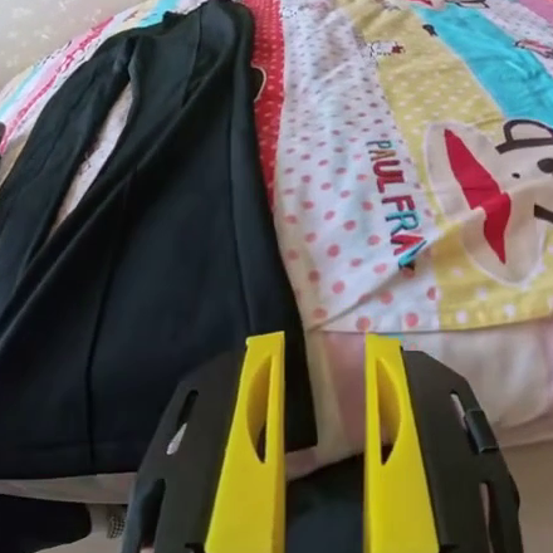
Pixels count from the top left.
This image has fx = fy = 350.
What's the distance from my viewpoint to the point at (366, 317)?
=> The camera is separated from the point at (366, 317) by 8.5 in.
depth of the point at (435, 484)
=> The camera is separated from the point at (435, 484) by 2.3 in.
Determine the additional camera distance of the point at (148, 109) over the point at (523, 79).
=> The difference in camera distance, the point at (148, 109) minus the point at (523, 79), is 6.3 in.
Compute the norm of the vector from the point at (435, 484) to the point at (523, 79).
=> The actual distance between the point at (435, 484) and the point at (523, 79) is close to 19.7 in.
